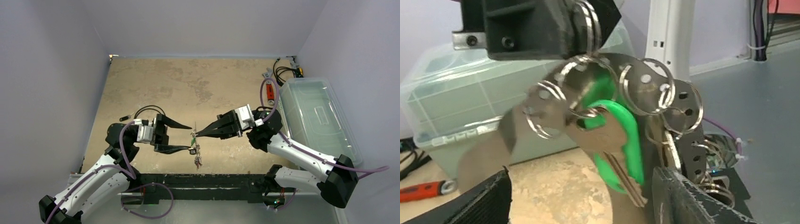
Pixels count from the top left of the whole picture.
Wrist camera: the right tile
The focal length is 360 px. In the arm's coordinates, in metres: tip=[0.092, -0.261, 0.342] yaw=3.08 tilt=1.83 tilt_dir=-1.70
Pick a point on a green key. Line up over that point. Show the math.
Green key: pixel (618, 149)
Where the gripper would land: (586, 173)
Gap right in the picture ~ 0.016 m
Gap up in the picture ~ -0.004 m
Picture right, in the arm's axes = (cos(yaw), sin(yaw)) = (cos(3.08), sin(3.08)) = (-0.998, 0.062)
Picture up, in the arm's axes = (-sin(yaw), cos(yaw)) = (-0.062, -0.998)
Move = gap right * picture right + gap up * picture up = 0.016 * (-0.998, 0.062) + (-0.004) * (-0.062, -0.998) = (-0.016, 0.005) m
Goal = tip + move = (0.092, -0.261) + (-0.016, 0.005) = (0.076, -0.256) m
Distance to move = sqrt((-0.016)**2 + 0.005**2) = 0.017 m
Lined up already (within 0.02 m)? 0.017 < 0.02, so yes
